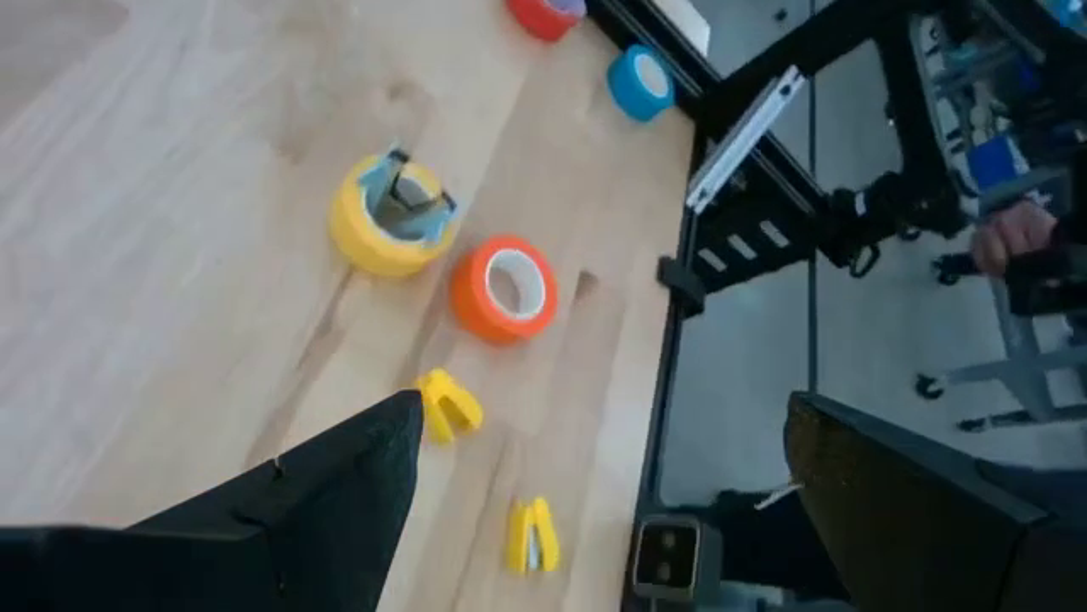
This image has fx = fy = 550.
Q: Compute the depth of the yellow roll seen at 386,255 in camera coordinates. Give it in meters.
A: 0.279 meters
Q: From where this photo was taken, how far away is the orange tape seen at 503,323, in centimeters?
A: 31.0 centimeters
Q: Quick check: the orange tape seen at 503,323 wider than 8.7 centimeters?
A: no
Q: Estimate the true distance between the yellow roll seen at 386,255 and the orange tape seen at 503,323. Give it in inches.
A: 2.9 inches
